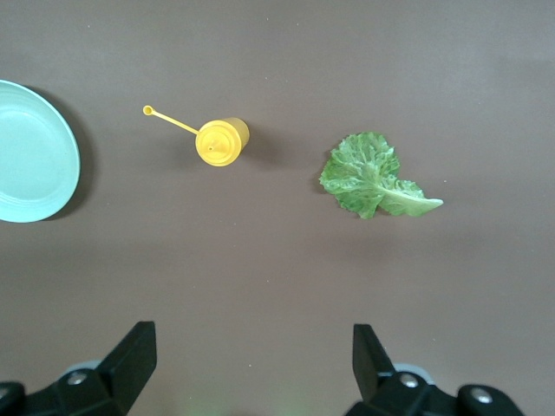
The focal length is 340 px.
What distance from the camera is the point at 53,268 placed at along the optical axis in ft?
1.772

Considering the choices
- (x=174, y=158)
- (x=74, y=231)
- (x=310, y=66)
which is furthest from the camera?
(x=74, y=231)

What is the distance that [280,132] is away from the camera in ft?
1.583

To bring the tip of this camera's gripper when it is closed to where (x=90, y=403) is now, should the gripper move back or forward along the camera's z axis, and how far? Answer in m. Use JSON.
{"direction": "back", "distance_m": 0.070}

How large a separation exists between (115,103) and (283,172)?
256mm

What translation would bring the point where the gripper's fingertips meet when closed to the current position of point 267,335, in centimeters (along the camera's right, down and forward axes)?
(-1.0, 15.9, 41.5)

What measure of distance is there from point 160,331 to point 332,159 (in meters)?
0.408

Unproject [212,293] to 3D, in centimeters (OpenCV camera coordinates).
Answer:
(-11.2, 13.9, 55.5)

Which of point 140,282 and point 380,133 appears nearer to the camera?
point 380,133

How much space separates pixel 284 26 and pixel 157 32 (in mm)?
170

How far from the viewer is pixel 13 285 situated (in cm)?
54.9

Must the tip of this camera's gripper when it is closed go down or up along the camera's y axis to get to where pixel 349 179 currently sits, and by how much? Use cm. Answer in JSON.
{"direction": "up", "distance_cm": 10.3}

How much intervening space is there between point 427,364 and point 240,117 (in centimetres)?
53.6

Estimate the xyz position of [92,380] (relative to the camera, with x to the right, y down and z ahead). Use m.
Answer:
(-0.060, 0.054, 0.106)

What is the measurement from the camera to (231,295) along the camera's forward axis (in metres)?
0.556

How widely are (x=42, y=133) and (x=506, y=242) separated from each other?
0.722 metres

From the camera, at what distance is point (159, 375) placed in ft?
1.973

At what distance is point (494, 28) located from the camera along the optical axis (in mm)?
445

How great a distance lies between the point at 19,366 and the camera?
0.592 m

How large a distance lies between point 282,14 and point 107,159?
0.320 meters

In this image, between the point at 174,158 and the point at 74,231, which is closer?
the point at 174,158

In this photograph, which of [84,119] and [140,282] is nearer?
[84,119]

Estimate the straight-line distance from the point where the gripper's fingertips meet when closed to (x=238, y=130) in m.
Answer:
0.259

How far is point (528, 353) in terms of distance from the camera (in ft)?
1.947

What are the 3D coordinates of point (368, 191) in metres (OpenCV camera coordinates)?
(0.130, -0.027, 0.490)

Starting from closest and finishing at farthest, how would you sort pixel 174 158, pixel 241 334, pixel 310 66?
pixel 310 66, pixel 174 158, pixel 241 334

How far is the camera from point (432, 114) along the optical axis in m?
0.477
